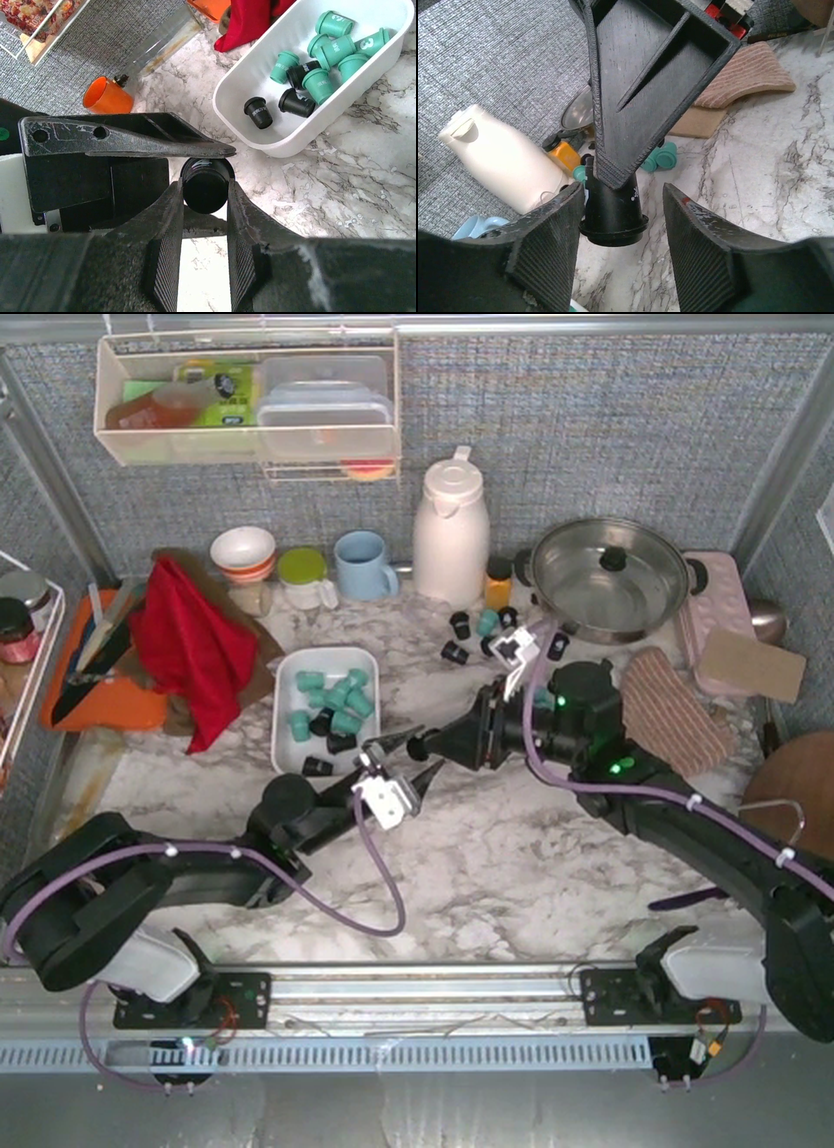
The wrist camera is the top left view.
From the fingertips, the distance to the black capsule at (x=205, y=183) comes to 0.4 in.
